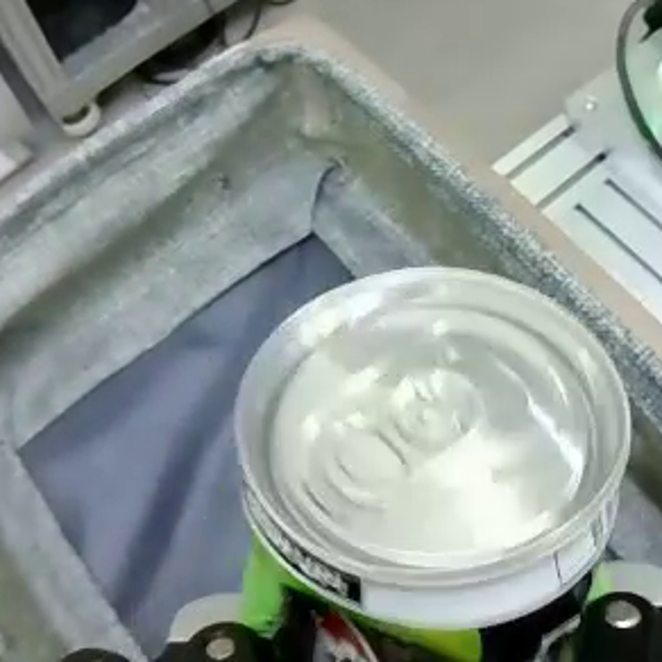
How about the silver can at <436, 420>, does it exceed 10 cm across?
no
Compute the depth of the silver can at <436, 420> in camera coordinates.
11.3 cm
